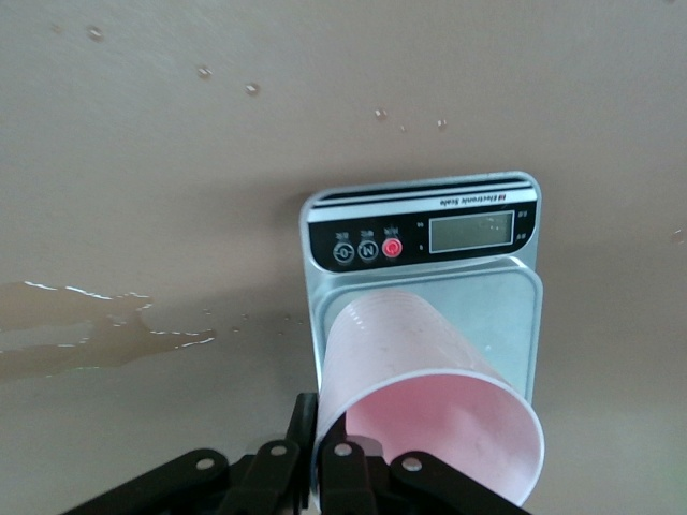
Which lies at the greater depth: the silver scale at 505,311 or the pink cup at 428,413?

silver scale

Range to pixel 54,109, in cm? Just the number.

21.8

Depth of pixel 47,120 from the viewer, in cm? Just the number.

22.0

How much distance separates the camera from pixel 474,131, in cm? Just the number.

25.6

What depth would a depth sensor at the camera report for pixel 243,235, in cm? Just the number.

25.7

